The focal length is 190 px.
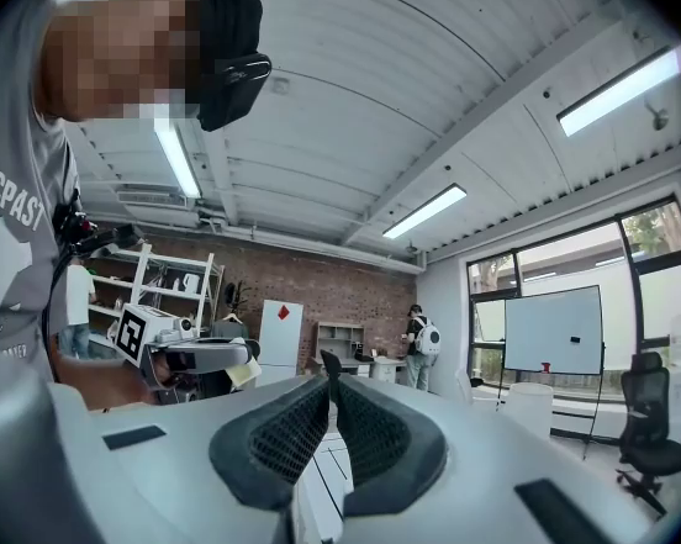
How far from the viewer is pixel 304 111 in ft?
3.530

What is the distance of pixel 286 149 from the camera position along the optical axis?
1.411 m

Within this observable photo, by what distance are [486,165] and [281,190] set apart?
199.7 cm

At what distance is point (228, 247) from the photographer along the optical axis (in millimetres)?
2744

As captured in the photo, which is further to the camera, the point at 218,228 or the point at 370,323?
the point at 370,323

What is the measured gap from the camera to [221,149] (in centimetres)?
135.0

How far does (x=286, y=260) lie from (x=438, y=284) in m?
2.962

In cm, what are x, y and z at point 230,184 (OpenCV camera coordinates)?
(-121.7, -99.3, 178.5)

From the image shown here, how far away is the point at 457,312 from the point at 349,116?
3.357 metres

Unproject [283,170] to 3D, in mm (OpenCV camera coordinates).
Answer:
(-546, -989, 1646)

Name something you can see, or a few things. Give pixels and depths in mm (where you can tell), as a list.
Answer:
- brick wall (305, 294): 3216 mm
- whiteboard (553, 331)
- office chair (649, 432)
- backpack (423, 346)

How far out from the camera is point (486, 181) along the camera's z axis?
1378 mm

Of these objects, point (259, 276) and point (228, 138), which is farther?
point (259, 276)

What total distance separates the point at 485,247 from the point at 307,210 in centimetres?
266.8

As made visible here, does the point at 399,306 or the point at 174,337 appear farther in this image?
the point at 399,306

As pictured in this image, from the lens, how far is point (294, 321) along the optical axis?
2.629 meters

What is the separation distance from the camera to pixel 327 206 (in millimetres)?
2168

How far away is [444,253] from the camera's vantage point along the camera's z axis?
9.238 ft
